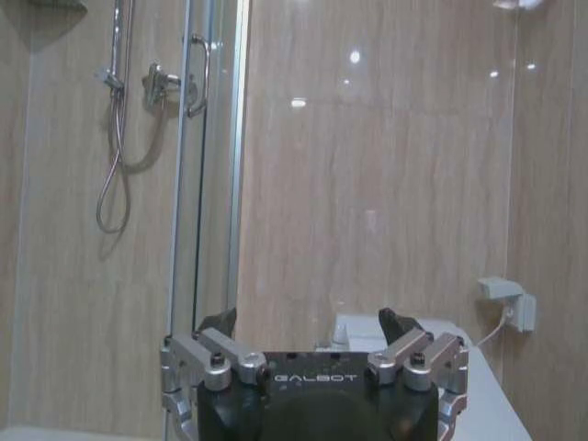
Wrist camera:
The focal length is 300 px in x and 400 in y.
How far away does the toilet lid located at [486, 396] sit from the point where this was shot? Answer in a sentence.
From the look of it, the toilet lid located at [486, 396] is 26.8 inches from the camera.

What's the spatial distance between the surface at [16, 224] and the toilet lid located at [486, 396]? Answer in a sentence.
The distance separating the surface at [16, 224] and the toilet lid located at [486, 396] is roughly 62.1 inches.

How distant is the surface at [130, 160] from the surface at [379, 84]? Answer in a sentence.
In the real scene, the surface at [379, 84] and the surface at [130, 160] are separated by 39.1 inches, point to point.

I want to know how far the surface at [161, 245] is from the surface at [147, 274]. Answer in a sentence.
Measured in 3D, the distance from the surface at [161, 245] to the surface at [147, 274] is 3.7 inches.

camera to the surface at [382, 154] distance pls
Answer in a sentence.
The distance between the lens and the surface at [382, 154] is 45.3 inches.

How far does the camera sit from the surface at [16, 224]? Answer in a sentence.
The picture puts the surface at [16, 224] at a depth of 43.8 inches.

